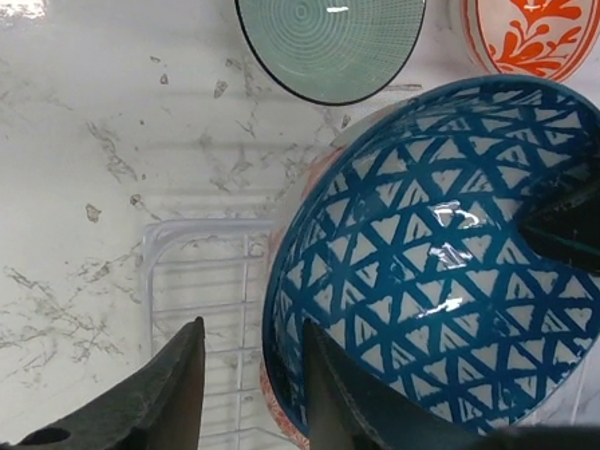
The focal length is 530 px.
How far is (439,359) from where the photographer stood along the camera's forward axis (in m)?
0.19

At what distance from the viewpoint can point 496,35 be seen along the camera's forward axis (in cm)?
38.3

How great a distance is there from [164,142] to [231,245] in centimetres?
7.8

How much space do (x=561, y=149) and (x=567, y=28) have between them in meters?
0.26

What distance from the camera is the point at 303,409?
14.7cm

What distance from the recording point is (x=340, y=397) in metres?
0.09

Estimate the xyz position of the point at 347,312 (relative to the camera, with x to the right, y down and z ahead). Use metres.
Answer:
(0.017, 0.032, 0.189)

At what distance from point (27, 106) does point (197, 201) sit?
10.7 cm

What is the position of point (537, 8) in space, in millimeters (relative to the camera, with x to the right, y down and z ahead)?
(164, -149, 385)

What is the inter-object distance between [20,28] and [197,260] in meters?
0.16

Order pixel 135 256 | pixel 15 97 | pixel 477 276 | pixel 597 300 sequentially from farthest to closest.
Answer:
pixel 135 256 → pixel 15 97 → pixel 477 276 → pixel 597 300

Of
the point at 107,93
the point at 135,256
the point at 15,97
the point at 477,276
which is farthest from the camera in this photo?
the point at 135,256

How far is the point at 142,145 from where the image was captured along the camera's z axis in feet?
0.98

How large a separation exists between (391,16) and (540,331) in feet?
0.66

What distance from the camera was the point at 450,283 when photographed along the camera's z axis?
0.645 ft

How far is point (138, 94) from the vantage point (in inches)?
11.53

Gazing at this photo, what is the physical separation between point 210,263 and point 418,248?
0.17 metres

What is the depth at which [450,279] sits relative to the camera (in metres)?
0.20

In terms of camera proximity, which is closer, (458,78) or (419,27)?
(419,27)

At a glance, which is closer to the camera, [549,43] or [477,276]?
[477,276]

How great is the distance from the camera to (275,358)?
14.5 centimetres

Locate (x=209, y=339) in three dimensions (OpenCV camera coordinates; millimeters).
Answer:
(-61, 77, 342)

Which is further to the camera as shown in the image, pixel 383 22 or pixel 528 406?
pixel 383 22
